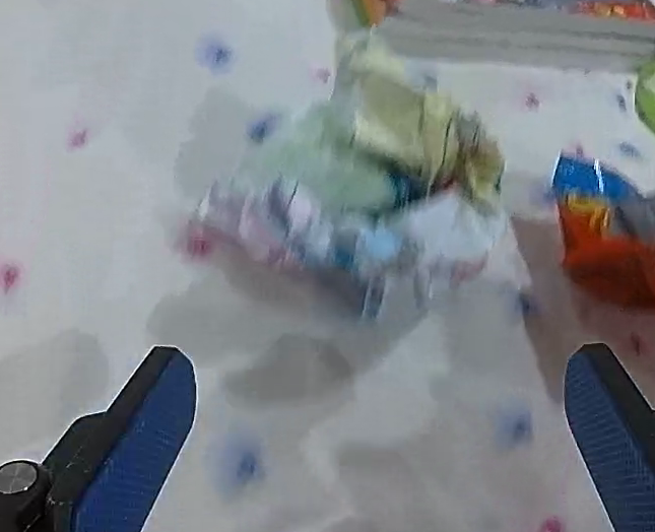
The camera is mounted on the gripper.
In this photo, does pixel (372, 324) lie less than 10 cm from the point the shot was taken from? Nope.
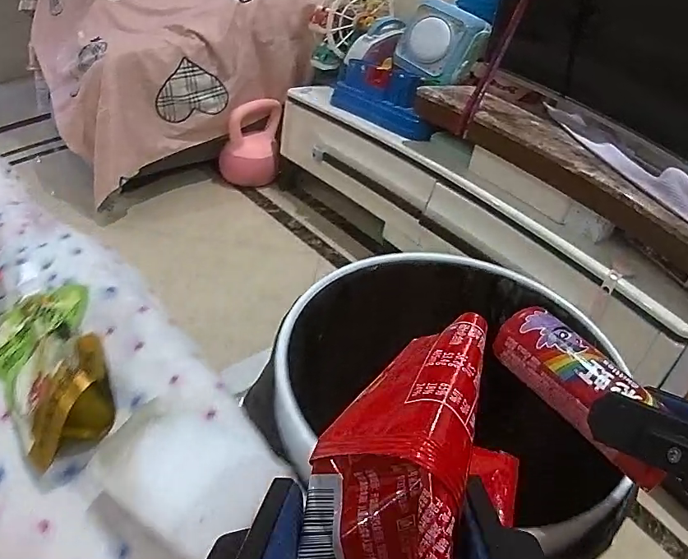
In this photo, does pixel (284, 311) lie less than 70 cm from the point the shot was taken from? Nope.
